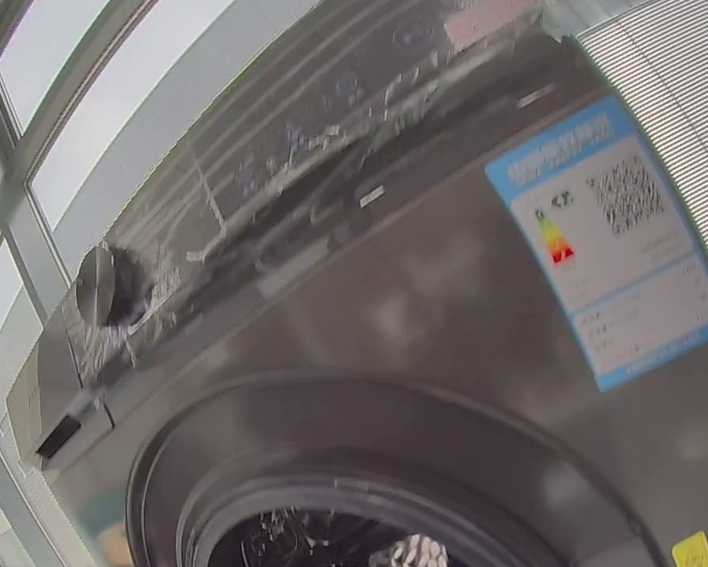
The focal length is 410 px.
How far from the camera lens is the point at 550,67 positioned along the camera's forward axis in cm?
16.5

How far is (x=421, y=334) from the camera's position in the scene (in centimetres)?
19.2

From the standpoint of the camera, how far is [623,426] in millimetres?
160

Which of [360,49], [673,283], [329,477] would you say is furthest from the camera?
[329,477]

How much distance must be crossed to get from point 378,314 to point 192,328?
0.378 feet

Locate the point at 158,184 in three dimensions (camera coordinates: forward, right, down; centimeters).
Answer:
(24.4, -11.9, -6.7)

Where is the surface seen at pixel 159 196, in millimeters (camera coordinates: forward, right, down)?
(243, -118, -59)

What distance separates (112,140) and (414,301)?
1513mm

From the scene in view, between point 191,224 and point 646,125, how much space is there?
0.740 feet

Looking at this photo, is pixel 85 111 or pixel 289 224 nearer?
pixel 289 224

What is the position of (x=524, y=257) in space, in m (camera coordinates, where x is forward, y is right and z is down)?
(0.174, 0.072, -0.013)

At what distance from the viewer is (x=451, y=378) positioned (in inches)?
7.40

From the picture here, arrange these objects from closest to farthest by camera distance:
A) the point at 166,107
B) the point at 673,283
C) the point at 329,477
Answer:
the point at 673,283 < the point at 329,477 < the point at 166,107

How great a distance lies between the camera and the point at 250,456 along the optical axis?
0.24 metres

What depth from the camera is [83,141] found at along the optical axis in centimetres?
136.5

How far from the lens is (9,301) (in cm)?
157.5

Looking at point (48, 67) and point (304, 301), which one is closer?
point (304, 301)

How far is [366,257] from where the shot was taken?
0.647 ft

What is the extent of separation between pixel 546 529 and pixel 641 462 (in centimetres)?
6.2

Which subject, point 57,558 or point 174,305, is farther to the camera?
point 57,558

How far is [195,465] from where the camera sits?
10.27 inches

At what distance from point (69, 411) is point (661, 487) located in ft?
1.36

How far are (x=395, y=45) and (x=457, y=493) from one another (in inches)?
8.75
